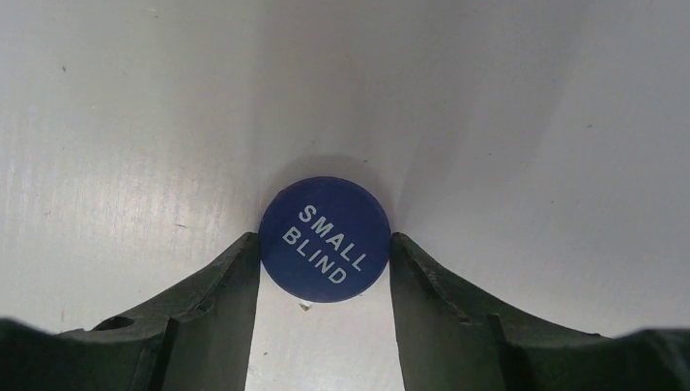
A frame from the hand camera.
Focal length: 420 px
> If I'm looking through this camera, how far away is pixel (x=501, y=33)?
approx. 5.3 in
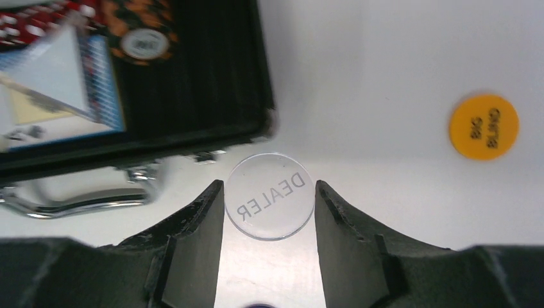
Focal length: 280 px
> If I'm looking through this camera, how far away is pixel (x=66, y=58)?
approx. 6.8 in
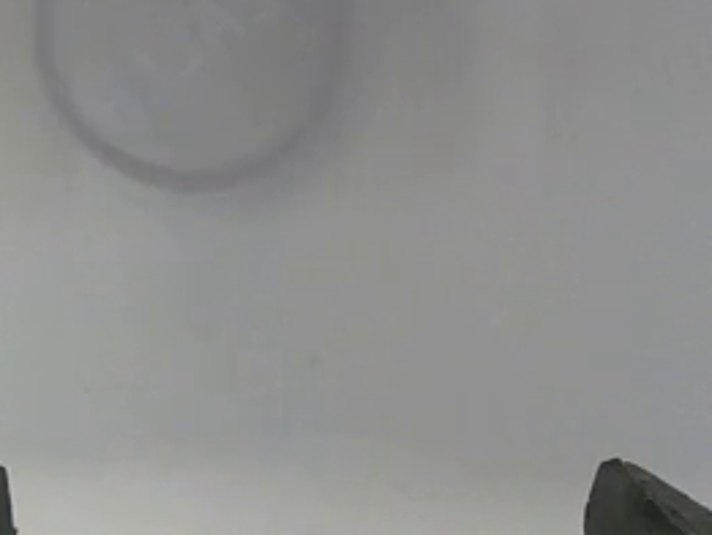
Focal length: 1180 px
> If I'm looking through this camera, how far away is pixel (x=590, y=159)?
approx. 7.7 in
